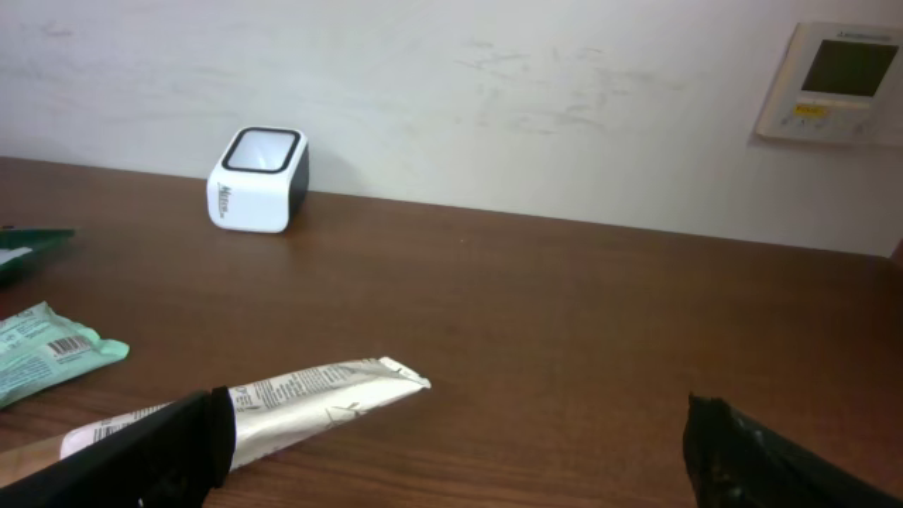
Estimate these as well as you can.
**How far from the camera would you say the mint-green pouch at column 54, row 350 is (mm)?**
About 300 millimetres

**sideways move needed to align with the mint-green pouch at column 54, row 350 (mm)?**
262 millimetres to the left

